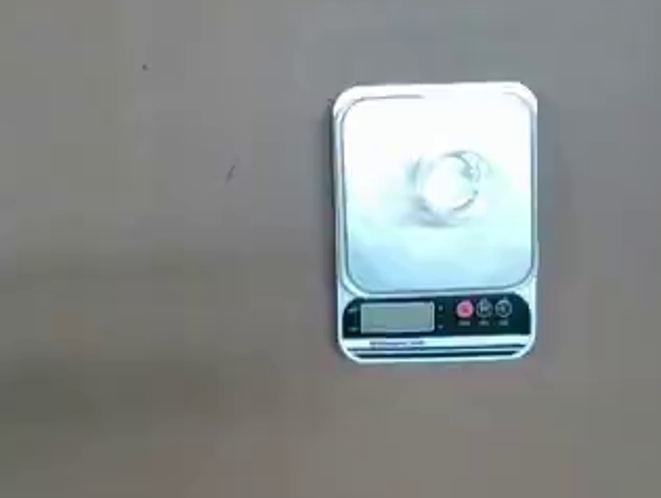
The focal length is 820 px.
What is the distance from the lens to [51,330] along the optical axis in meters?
0.614

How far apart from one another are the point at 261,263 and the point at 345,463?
17.0 centimetres

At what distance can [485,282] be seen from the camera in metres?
0.595

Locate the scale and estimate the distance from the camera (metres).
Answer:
(437, 232), 0.587 metres

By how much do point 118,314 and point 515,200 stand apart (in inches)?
12.06

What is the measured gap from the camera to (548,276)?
624mm

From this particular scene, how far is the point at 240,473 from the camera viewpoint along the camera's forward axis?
63.4cm

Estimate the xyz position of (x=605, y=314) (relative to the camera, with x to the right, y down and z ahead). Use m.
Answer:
(0.209, 0.050, 0.630)

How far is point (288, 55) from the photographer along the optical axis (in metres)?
0.597

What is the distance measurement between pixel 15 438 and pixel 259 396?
19.4 centimetres

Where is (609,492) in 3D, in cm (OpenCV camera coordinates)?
(21.8, 19.1, 64.8)

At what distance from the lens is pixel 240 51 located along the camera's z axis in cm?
59.5

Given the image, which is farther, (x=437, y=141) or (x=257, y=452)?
(x=257, y=452)

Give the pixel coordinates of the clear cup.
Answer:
(450, 183)

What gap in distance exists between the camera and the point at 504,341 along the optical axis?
2.007ft

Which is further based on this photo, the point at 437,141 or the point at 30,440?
the point at 30,440

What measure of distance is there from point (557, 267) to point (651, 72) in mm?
159

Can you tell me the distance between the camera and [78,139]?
598 millimetres
